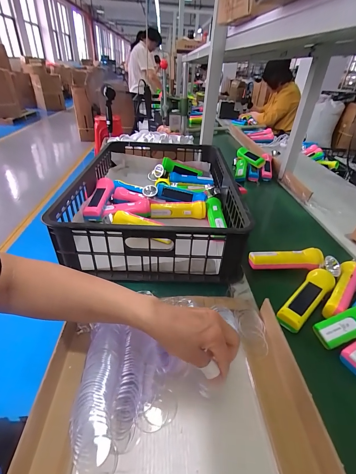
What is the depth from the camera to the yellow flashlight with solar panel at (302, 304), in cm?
48.1
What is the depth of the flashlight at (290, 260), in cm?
57.2
